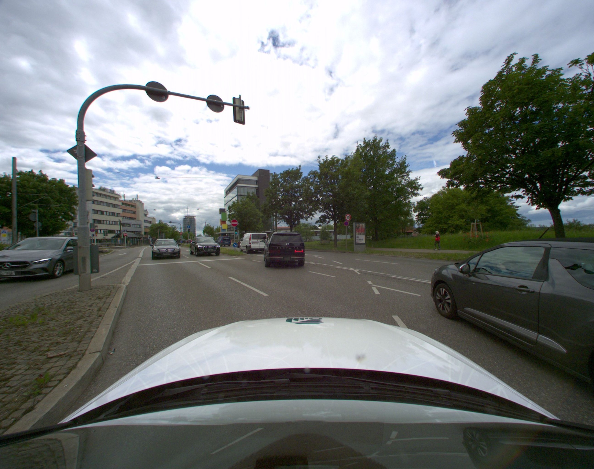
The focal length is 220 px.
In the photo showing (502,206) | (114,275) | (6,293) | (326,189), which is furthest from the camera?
(502,206)

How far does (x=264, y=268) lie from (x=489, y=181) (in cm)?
1318

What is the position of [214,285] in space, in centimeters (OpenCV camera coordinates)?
(-265, 157, 676)

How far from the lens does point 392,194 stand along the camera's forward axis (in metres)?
25.7

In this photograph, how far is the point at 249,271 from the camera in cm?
943

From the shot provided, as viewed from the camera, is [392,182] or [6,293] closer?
[6,293]

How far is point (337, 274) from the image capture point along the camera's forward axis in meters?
8.49

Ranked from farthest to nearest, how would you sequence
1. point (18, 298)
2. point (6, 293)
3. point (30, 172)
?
point (30, 172), point (6, 293), point (18, 298)

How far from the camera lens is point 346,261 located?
12.9 metres

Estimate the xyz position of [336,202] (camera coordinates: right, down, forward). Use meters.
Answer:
(3.43, -2.92, 21.35)

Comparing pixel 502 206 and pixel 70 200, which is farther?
pixel 502 206

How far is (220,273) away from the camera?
29.6ft

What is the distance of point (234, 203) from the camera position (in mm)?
42477

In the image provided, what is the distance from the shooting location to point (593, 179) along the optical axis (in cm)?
959

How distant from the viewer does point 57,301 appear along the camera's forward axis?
4.67 metres

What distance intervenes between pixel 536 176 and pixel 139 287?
56.2 ft

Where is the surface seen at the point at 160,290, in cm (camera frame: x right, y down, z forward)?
(-396, 157, 624)

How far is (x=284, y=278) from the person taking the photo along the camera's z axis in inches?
303

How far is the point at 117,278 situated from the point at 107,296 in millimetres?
3814

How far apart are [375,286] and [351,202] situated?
16.7 metres

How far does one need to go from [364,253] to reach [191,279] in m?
13.6

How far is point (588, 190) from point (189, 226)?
47.1 m
